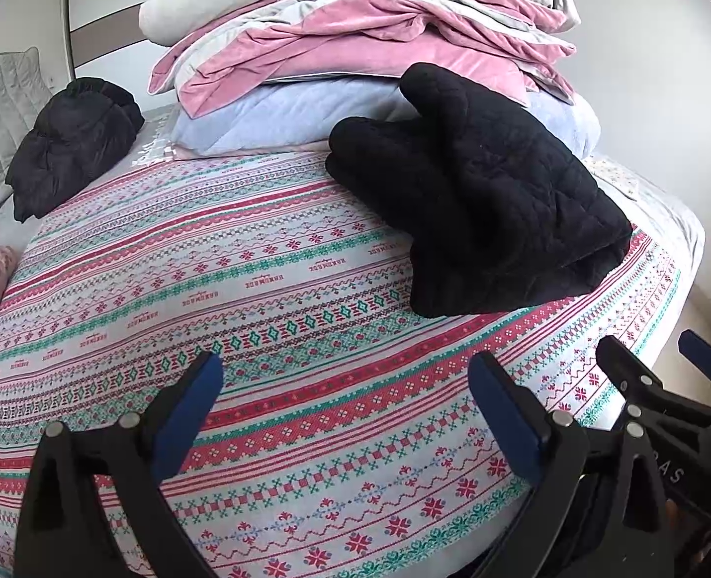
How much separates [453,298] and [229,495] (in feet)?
0.75

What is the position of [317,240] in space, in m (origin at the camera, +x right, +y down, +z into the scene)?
(-0.042, -0.054, 0.336)

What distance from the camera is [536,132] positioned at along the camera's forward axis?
0.26 meters

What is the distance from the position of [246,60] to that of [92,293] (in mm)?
416

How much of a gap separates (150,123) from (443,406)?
116.9 cm

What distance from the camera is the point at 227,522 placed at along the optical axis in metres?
0.14

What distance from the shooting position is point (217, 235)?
13.31 inches

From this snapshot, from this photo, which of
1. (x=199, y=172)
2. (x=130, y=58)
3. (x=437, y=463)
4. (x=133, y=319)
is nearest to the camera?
(x=437, y=463)

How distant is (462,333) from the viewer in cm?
26.2

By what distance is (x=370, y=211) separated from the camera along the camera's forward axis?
0.38 meters

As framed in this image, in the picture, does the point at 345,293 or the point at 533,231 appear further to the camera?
the point at 345,293

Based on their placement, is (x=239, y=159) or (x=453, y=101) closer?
(x=453, y=101)

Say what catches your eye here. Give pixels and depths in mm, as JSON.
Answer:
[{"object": "patterned bedspread", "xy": [257, 306], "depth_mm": 268}, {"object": "folded black quilted garment", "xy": [485, 196], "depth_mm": 212}]

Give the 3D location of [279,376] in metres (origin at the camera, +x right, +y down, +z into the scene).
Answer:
(-0.058, 0.068, 0.226)

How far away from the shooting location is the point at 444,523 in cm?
15.4

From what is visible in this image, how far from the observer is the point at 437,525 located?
153 mm

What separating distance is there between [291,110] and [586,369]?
56.7 cm

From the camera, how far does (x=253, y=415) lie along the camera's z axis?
20.2cm
